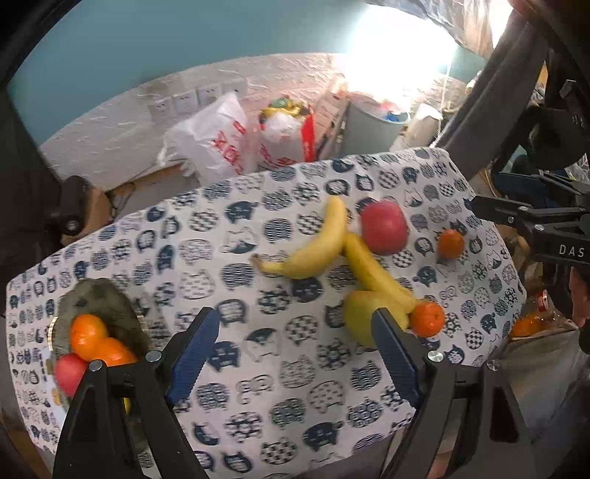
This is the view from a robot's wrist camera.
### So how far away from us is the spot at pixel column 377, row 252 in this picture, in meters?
Estimated at 0.292 m.

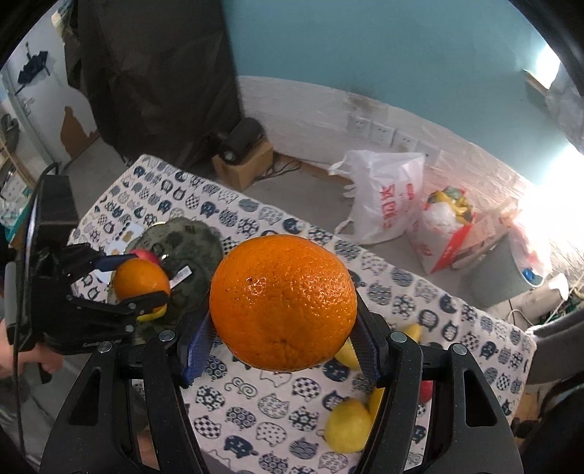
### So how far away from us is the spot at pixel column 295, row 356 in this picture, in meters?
Estimated at 0.080 m.

